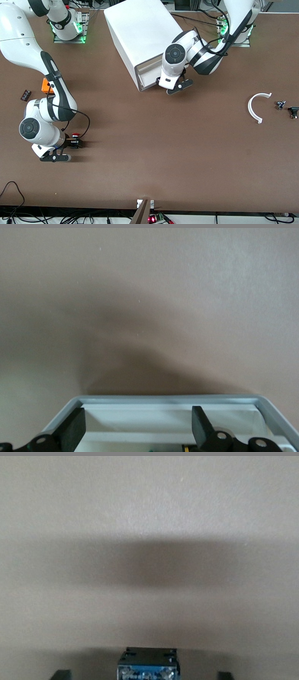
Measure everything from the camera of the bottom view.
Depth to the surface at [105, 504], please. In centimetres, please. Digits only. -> 18.0
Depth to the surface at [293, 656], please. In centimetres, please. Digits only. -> 17.7
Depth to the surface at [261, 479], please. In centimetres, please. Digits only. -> 17.0
